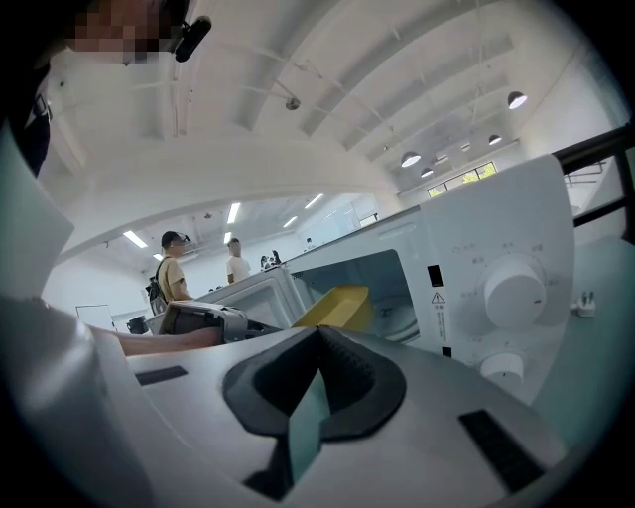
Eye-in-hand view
measured depth of the container at [337, 307] - 0.33 meters
farther object (the surface at [271, 135] | the surface at [225, 184]) - the surface at [271, 135]
the surface at [363, 175] camera range - 4.25 meters
the surface at [313, 173] distance from lens - 3.00 meters
